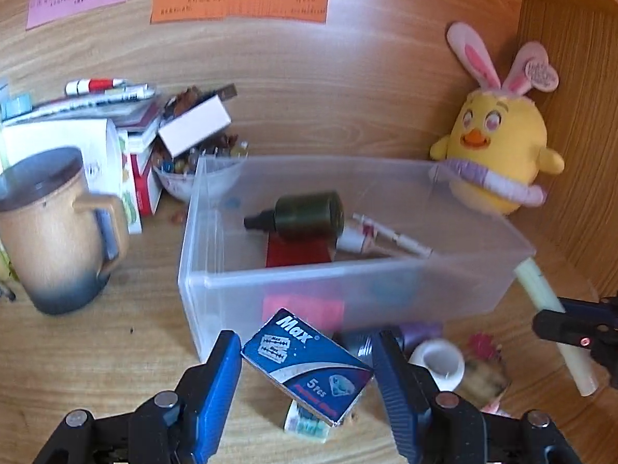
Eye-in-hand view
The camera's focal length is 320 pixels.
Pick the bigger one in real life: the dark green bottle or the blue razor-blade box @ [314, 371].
the dark green bottle

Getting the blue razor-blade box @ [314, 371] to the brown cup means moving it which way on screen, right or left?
left

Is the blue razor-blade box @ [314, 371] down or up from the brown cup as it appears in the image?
down

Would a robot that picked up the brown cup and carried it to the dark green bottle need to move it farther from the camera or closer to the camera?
farther

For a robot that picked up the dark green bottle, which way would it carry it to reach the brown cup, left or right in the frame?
left

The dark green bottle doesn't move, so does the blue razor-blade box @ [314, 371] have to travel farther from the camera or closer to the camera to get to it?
farther

